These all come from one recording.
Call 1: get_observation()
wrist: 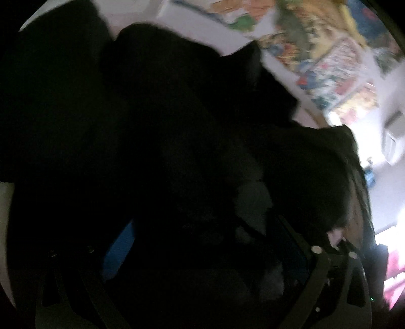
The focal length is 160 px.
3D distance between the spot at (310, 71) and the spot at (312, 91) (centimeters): 11.3
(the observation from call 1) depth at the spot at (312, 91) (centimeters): 48.7
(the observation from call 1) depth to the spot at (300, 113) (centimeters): 44.7
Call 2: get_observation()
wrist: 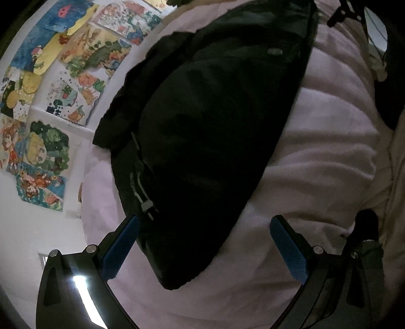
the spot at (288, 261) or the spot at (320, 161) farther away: spot at (320, 161)
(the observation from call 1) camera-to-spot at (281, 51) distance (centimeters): 35.8
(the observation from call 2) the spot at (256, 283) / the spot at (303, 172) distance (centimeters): 9.9
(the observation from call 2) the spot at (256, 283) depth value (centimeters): 9.6
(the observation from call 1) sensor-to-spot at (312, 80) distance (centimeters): 43.5
